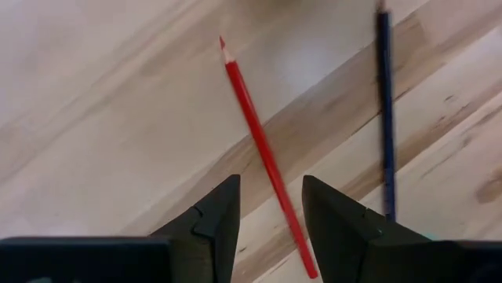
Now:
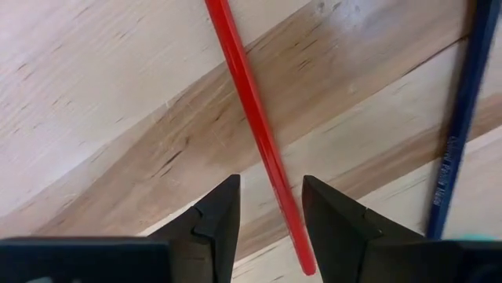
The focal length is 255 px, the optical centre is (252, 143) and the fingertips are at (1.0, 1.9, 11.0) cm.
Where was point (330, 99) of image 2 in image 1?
[312, 152]
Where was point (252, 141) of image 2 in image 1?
[267, 181]
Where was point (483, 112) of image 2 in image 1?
[401, 151]
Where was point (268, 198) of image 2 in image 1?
[280, 221]
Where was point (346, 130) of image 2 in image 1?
[324, 170]
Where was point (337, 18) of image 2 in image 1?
[310, 106]
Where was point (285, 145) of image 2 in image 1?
[287, 184]
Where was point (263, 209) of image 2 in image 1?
[277, 229]
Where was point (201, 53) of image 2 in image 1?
[235, 130]
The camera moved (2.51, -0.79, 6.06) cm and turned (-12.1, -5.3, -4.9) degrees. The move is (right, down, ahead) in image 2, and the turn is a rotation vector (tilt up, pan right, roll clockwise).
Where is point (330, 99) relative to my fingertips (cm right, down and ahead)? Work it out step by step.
Same point in image 1: (312, 152)
Lens distortion: small
Without the rotation = (312, 152) rotated by (12.1, 5.3, 4.9) degrees = (340, 104)
Parallax in x = 340 − 330 = 10 px
Pixels from centre = 340 − 252 = 88 px
Depth = (focal length × move right − pixels from centre × move ahead) / parallax = (255 × 2.51 − 88 × 6.06) / 10 = (640.05 − 533.28) / 10 = 106.77 / 10 = 10.7 cm
Right of the camera = (x − centre x) × depth / focal length = (330 − 252) × 10.7 / 255 = 3.3 cm
Down from the camera = (y − centre y) × depth / focal length = (99 − 143) × 10.7 / 255 = -1.8 cm
From the fingertips = (right, down, depth) − fingertips = (3.3, -1.8, 10.7) − (1.0, 1.9, 11.0) = (2.3, -3.7, -0.3) cm
If I closed now, would that point be between the fingertips? no
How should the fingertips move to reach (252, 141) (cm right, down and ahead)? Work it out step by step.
Same point in image 1: (267, 181)
Lens distortion: small
Without the rotation = (267, 181) rotated by (12.1, 5.3, 4.9) degrees = (290, 129)
Parallax in x = 290 − 252 = 38 px
Pixels from centre = 290 − 252 = 38 px
Depth = (focal length × move right − pixels from centre × move ahead) / parallax = (255 × 2.51 − 38 × 6.06) / 38 = (640.05 − 230.28) / 38 = 409.77 / 38 = 10.8 cm
Right of the camera = (x − centre x) × depth / focal length = (252 − 252) × 10.8 / 255 = 0.0 cm
Down from the camera = (y − centre y) × depth / focal length = (141 − 143) × 10.8 / 255 = -0.1 cm
From the fingertips = (right, down, depth) − fingertips = (0.0, -0.1, 10.8) − (1.0, 1.9, 11.0) = (-1.0, -2.0, -0.2) cm
If I closed now, would that point be between the fingertips? no
